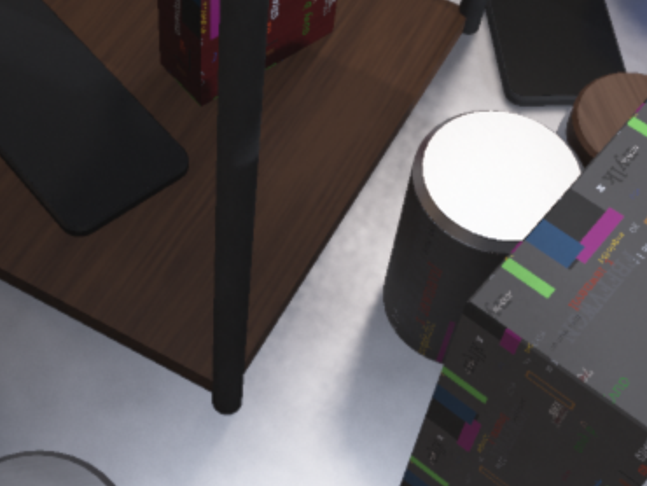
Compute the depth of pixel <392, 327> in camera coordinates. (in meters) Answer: From the viewpoint of this photo, pixel <392, 327> is 0.597 m away.
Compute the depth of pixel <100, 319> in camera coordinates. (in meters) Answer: From the viewpoint of this photo, pixel <100, 319> is 0.576 m away.
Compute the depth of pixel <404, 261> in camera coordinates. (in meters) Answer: From the viewpoint of this photo, pixel <404, 261> is 0.552 m away.
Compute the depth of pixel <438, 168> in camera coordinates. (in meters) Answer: From the viewpoint of this photo, pixel <438, 168> is 0.518 m away.
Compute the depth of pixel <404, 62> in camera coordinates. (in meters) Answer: From the viewpoint of this photo, pixel <404, 62> is 0.677 m away.
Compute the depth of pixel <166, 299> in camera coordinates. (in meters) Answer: From the viewpoint of this photo, pixel <166, 299> is 0.585 m away.
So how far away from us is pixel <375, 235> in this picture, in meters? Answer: Pixel <375, 235> sits 0.630 m from the camera.
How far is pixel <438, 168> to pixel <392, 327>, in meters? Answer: The actual distance between pixel <438, 168> and pixel <392, 327> is close to 0.108 m.
